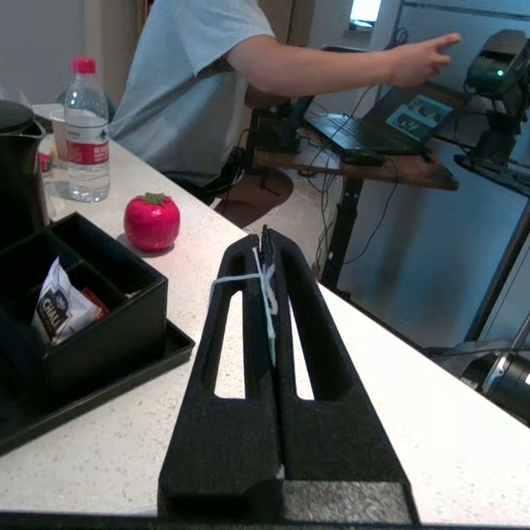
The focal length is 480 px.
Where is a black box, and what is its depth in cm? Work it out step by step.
Location: (121, 341)
Opposite edges: (2, 344), (151, 267)
Size in the image = sqrt((151 - 2)^2 + (344 - 267)^2) = 168 px
Real size: about 14.9 cm
Depth = focal length * real size / size in the image = 480 * 14.9 / 168 = 42.6 cm
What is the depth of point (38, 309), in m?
0.42
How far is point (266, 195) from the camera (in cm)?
147.5
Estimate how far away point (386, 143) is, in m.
1.30
